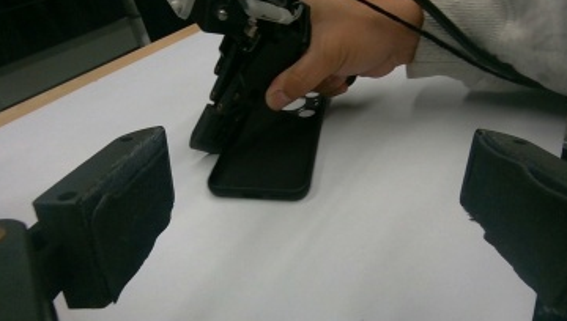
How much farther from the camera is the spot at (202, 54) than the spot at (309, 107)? 15.9 centimeters
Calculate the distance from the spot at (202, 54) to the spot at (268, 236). 34.2 centimeters
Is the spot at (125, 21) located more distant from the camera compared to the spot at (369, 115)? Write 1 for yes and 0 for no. 1
